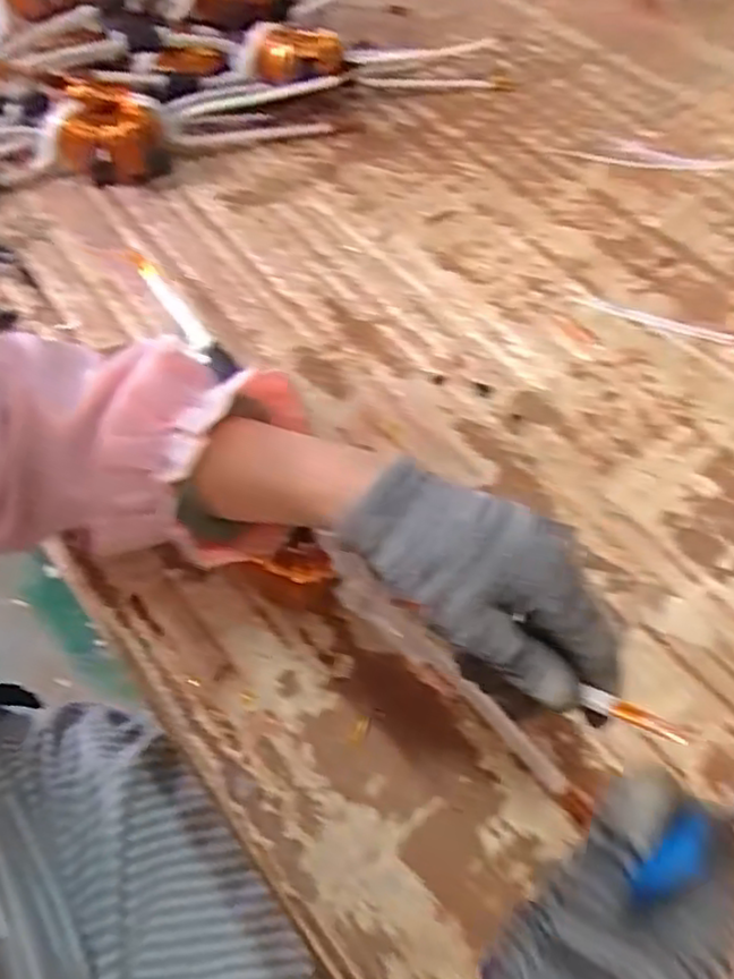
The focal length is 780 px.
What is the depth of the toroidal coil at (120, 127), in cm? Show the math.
Opposite edges: (55, 139), (165, 139)
Actual size ~ 8.7 cm
Size in pixels = 165 - 55 = 110 px
Distance from the camera = focal length * actual size / size in pixels = 780 * 8.7 / 110 = 61.7 cm
